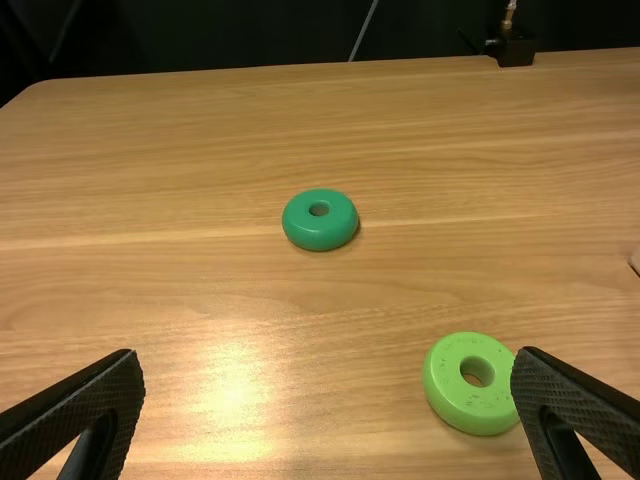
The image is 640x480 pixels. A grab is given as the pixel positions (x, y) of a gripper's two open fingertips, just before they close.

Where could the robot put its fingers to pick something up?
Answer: [[270, 227], [370, 221]]

